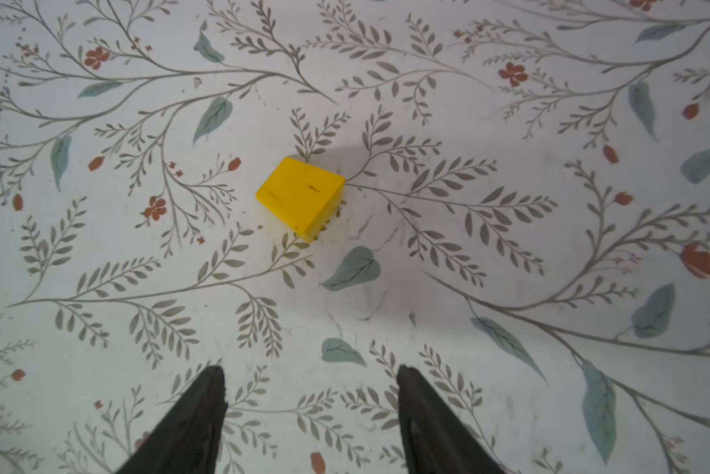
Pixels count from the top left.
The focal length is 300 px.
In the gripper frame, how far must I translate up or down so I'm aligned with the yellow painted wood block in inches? up by 1.2 in
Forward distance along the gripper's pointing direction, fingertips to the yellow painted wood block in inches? 2.7 in
